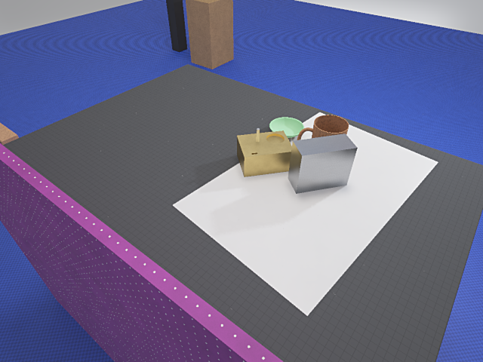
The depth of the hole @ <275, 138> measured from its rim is 0.007 m.
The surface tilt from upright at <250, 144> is 90 deg.
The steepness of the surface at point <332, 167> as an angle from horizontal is 90 deg.
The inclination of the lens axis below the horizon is 41 deg.
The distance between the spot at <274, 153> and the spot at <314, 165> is 0.113 m.
